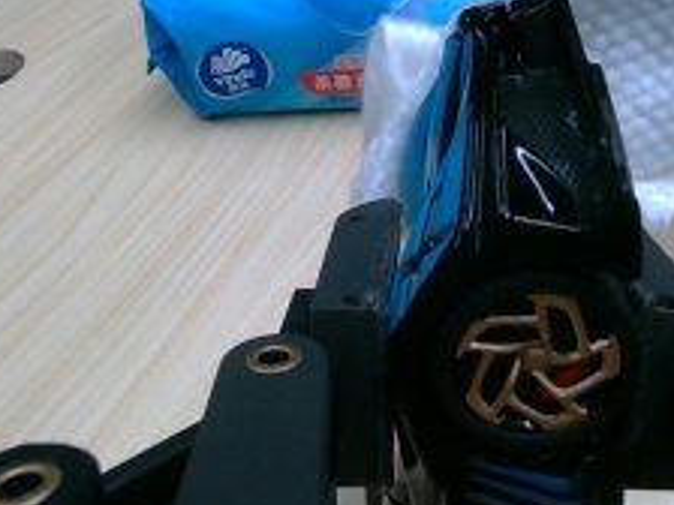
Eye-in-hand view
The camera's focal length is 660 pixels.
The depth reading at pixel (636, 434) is 7.7 centimetres.
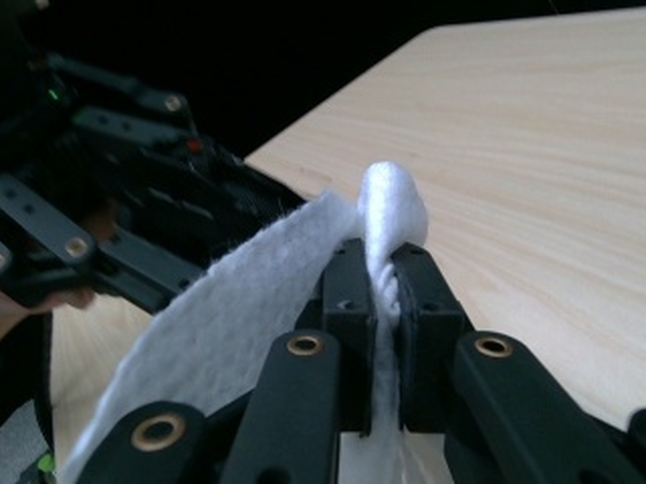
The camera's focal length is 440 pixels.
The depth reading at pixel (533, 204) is 26.9 centimetres.
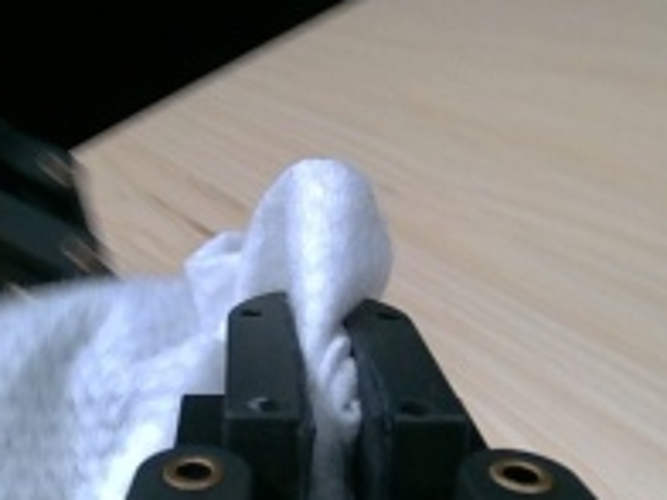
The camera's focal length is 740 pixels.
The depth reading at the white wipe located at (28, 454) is 10.0 centimetres.
